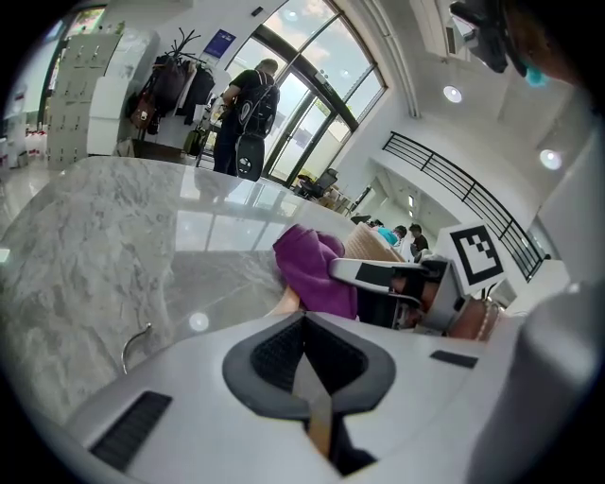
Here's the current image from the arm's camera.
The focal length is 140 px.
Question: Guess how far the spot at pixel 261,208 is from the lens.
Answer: The camera is 12.4 in from the spot at pixel 261,208.

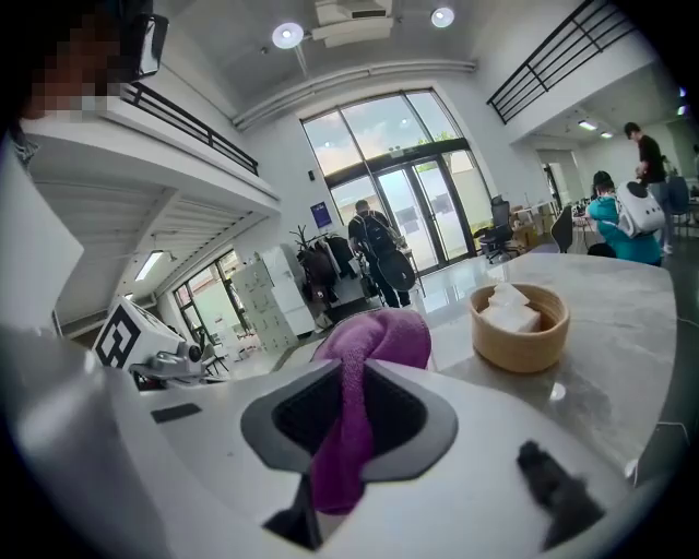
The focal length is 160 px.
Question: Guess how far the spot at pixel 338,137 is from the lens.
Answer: The camera is 119.6 in from the spot at pixel 338,137.

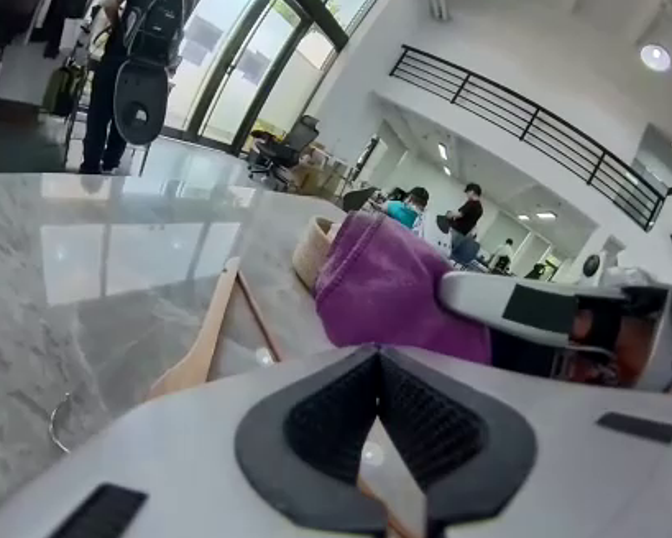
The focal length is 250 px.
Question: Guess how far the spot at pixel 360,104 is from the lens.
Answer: The camera is 175.8 in from the spot at pixel 360,104.

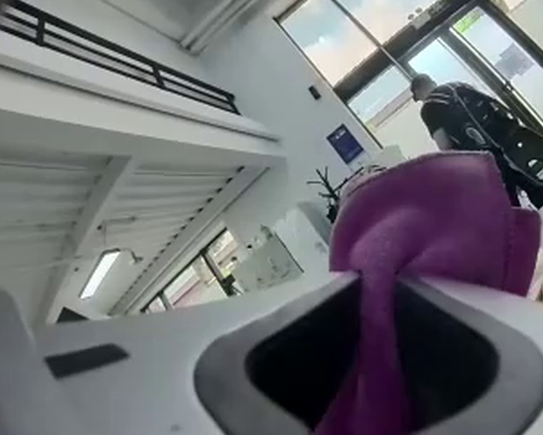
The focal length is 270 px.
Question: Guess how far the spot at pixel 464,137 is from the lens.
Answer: The camera is 50.4 in from the spot at pixel 464,137.

